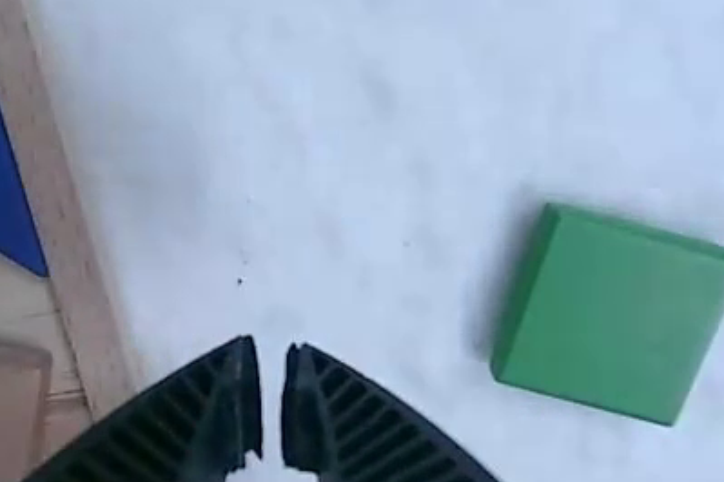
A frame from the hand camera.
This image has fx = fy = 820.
**please estimate depth for the green square at (617, 316)
(Unit: mm) Number only.**
151

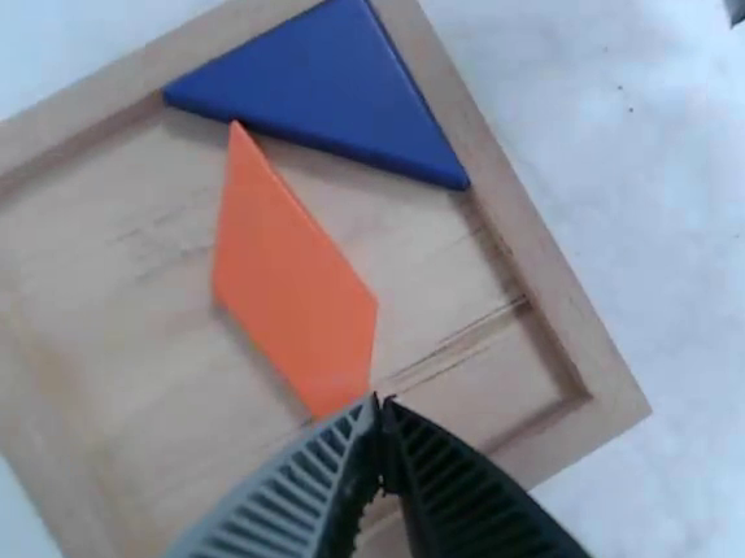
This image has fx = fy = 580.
**please estimate depth for the blue triangle tile at (323, 91)
(Unit: mm) Number only.**
124

